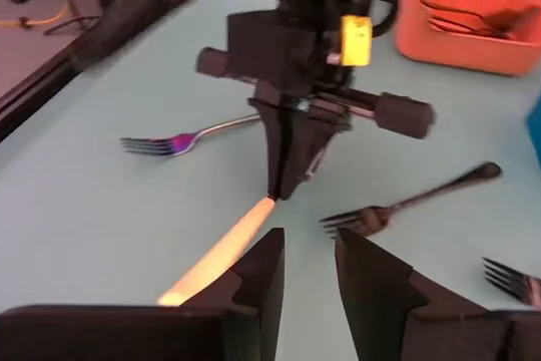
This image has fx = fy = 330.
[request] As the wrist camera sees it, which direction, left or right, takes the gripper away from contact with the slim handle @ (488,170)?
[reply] Left.
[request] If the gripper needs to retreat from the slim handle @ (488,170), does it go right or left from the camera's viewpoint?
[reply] Left.
